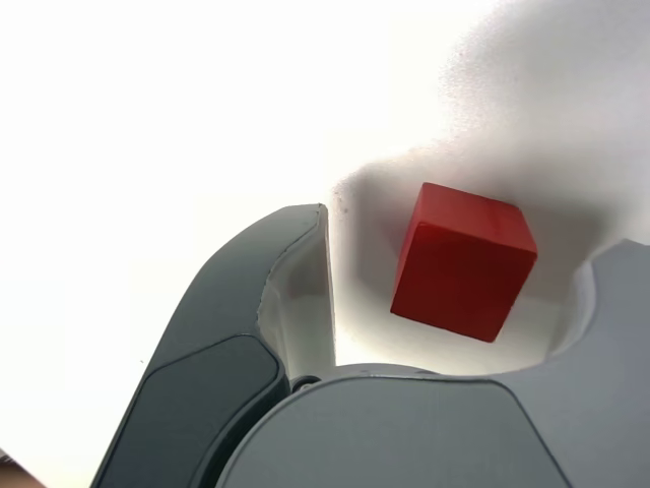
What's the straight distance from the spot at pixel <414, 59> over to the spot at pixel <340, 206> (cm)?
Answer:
About 6.6 centimetres.
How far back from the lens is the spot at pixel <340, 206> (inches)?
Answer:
About 6.9 inches.
